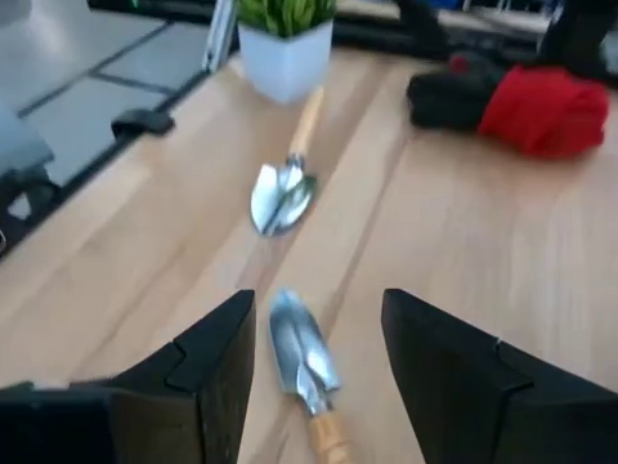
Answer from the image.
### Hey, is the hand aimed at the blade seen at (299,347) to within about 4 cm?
no

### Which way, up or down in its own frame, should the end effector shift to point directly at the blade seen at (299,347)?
Shift down.

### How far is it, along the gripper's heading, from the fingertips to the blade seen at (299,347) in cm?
Still 9.5 cm.

